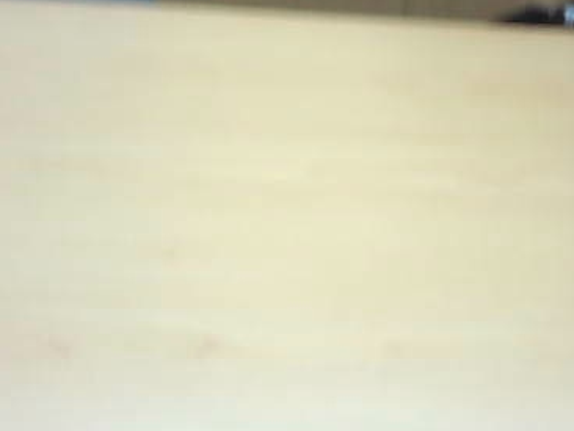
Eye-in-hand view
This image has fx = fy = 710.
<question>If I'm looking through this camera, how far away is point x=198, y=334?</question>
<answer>Point x=198, y=334 sits about 38.0 centimeters away.</answer>
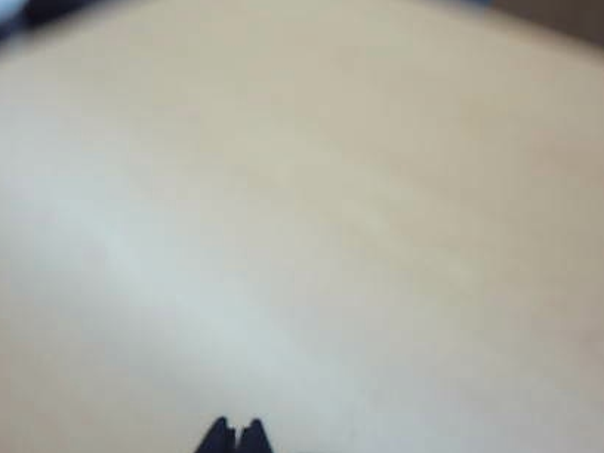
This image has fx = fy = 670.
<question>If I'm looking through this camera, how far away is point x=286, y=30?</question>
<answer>Point x=286, y=30 sits about 88.2 centimeters away.</answer>
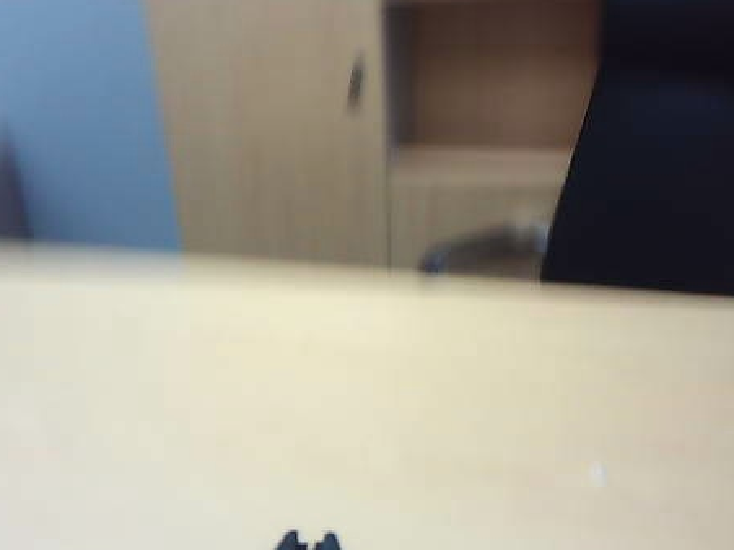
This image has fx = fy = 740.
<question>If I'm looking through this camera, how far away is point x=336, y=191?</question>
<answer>Point x=336, y=191 sits about 175.7 centimeters away.</answer>
